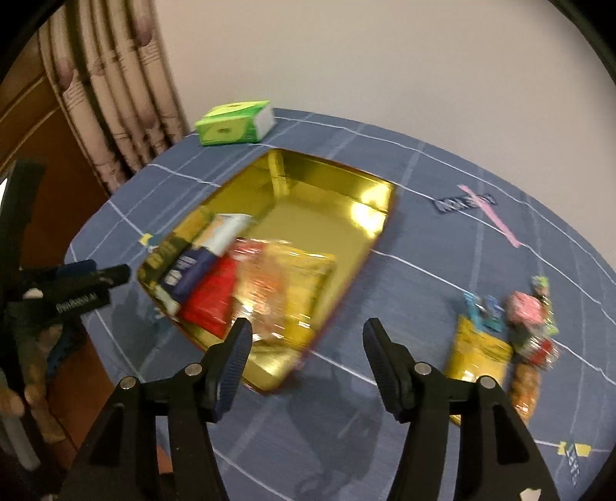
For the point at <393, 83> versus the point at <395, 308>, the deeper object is the point at <393, 83>.
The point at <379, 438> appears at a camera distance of 14.5 cm.
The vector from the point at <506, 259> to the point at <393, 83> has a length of 35.7 cm.
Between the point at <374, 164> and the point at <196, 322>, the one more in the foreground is the point at <196, 322>.
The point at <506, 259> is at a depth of 22.6 cm.
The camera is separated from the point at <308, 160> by 27.8 cm.
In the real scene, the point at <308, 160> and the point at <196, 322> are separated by 22.6 cm, point to point.
